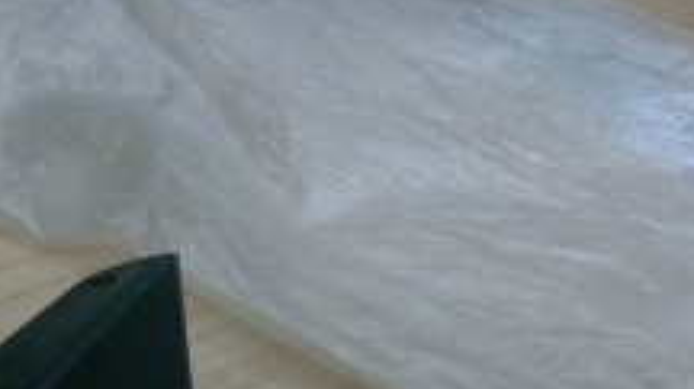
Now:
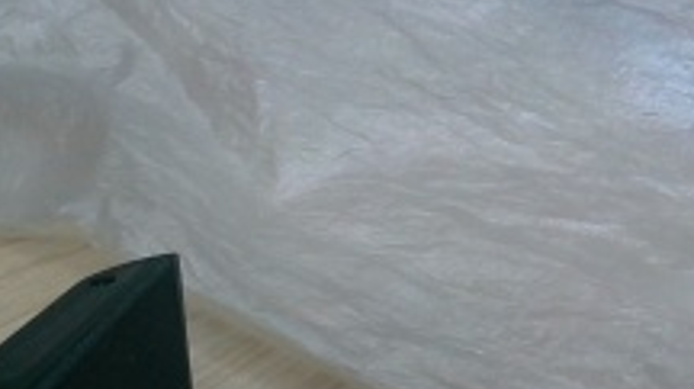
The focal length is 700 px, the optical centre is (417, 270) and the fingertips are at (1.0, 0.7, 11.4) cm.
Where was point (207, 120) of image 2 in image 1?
[242, 148]
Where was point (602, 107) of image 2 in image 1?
[602, 151]
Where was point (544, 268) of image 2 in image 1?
[551, 291]
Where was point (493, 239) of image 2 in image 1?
[505, 264]
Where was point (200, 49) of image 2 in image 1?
[238, 83]
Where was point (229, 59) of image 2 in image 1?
[264, 93]
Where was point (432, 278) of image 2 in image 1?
[449, 296]
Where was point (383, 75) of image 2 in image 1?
[404, 114]
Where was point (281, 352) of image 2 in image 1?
[312, 358]
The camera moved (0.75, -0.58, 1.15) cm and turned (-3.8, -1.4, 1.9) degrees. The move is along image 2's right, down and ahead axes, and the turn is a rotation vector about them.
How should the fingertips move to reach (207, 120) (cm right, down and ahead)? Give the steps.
Same point in image 1: (242, 148)
Lens distortion: small
Without the rotation = (242, 148) rotated by (3.8, 1.4, -1.9) degrees = (253, 106)
Disparity in x = 253 - 207 = 46 px
Pixels from centre = 253 - 417 = -164 px
Depth = (focal length * move right - pixels from centre * move ahead) / disparity = (700 * 0.75 - (-164) * 1.15) / 46 = (525 - (-188.6)) / 46 = 713.6 / 46 = 15.5 cm
Right of the camera = (x - centre x) * depth / focal length = (207 - 417) * 15.5 / 700 = -4.7 cm
Down from the camera = (y - centre y) * depth / focal length = (120 - 270) * 15.5 / 700 = -3.3 cm
From the fingertips = (right, down, depth) - fingertips = (-4.7, -3.3, 15.5) - (1.0, 0.7, 11.4) = (-5.7, -4.0, 4.1) cm
Is that point where the fingertips would close? no
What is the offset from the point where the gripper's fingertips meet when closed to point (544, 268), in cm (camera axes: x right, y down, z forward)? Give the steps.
Same point in image 1: (551, 291)
Lens distortion: small
Without the rotation = (551, 291) rotated by (3.8, 1.4, -1.9) degrees = (569, 240)
Disparity in y = 240 - 268 = -28 px
Pixels from centre = 240 - 270 = -30 px
Depth = (focal length * move down - pixels from centre * move ahead) / disparity = (700 * (-0.58) - (-30) * 1.15) / (-28) = (-406 - (-34.5)) / (-28) = -371.5 / (-28) = 13.3 cm
Right of the camera = (x - centre x) * depth / focal length = (544 - 417) * 13.3 / 700 = 2.4 cm
Down from the camera = (y - centre y) * depth / focal length = (268 - 270) * 13.3 / 700 = 0.0 cm
From the fingertips = (right, down, depth) - fingertips = (2.4, 0.0, 13.3) - (1.0, 0.7, 11.4) = (1.4, -0.7, 1.9) cm
Is that point where the fingertips would close? no
